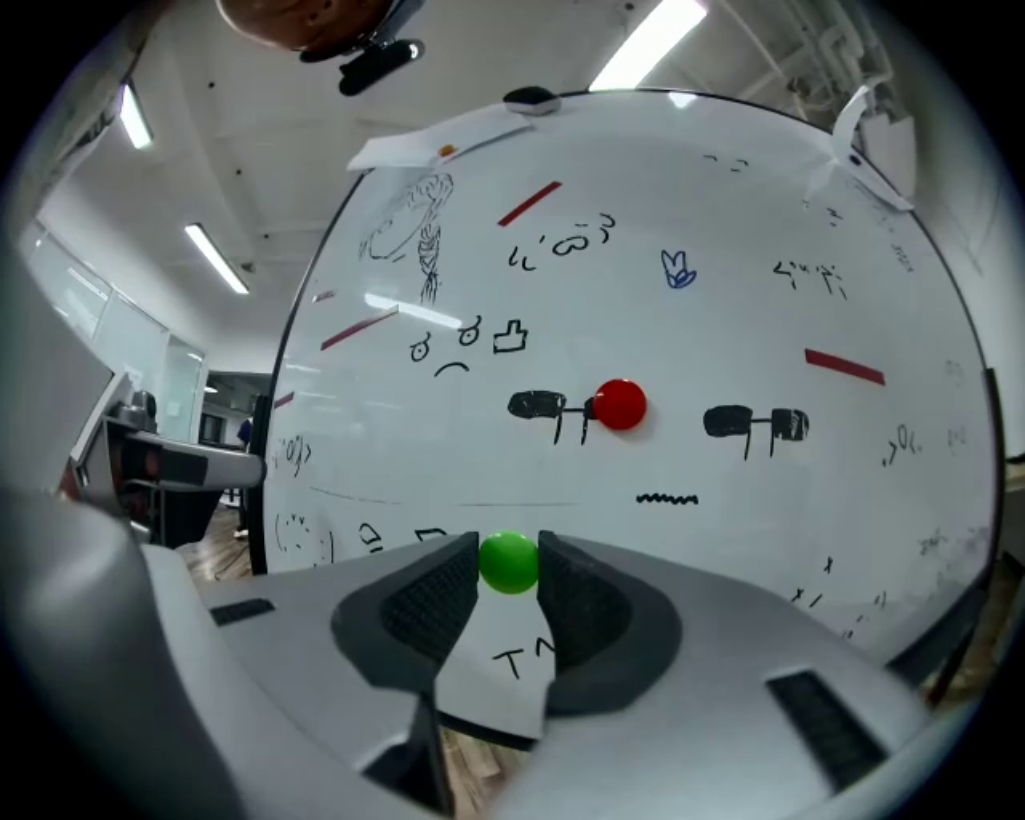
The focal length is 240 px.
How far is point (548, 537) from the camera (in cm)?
10.1
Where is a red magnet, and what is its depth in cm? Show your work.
Pixel: (620, 404)
Edges: (593, 404), (646, 404)
Apparent size = 646 - 593 = 53 px
Real size ≈ 3.0 cm
Distance from the camera = focal length · real size / apparent size = 240 · 3.0 / 53 = 13.6 cm
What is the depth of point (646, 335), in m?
0.14
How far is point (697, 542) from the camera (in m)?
0.11
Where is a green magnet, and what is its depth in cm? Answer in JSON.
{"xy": [510, 561], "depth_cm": 10.1}
